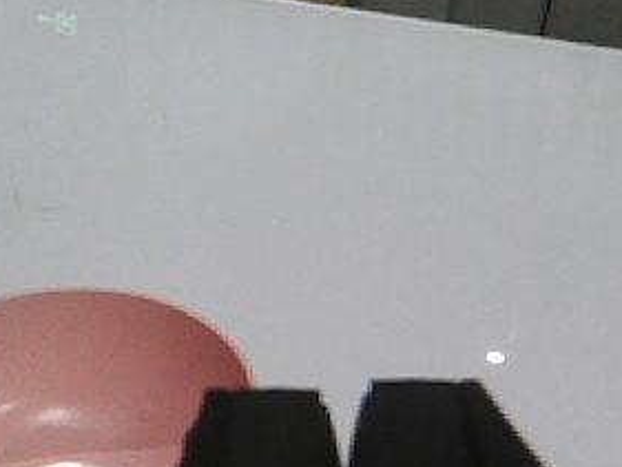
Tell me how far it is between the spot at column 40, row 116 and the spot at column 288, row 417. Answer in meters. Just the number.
0.606

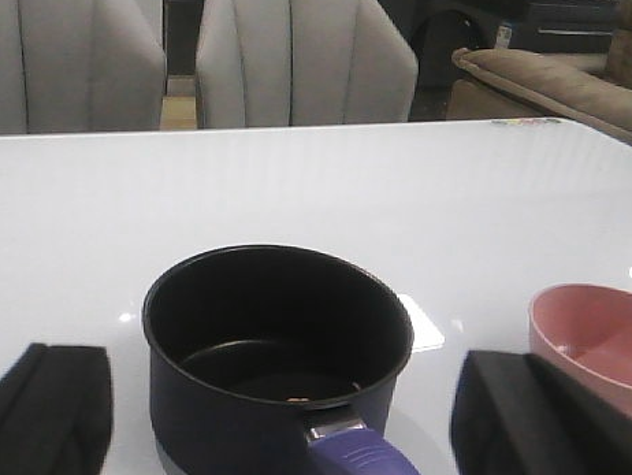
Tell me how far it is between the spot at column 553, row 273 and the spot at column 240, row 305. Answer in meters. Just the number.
0.351

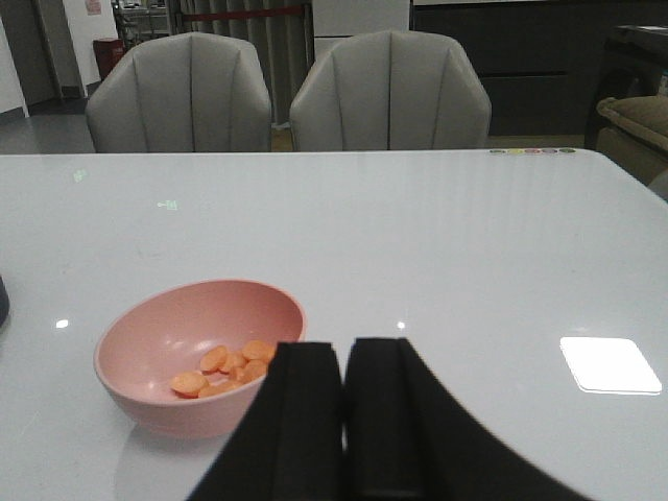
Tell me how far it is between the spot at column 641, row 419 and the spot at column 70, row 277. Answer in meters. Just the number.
0.509

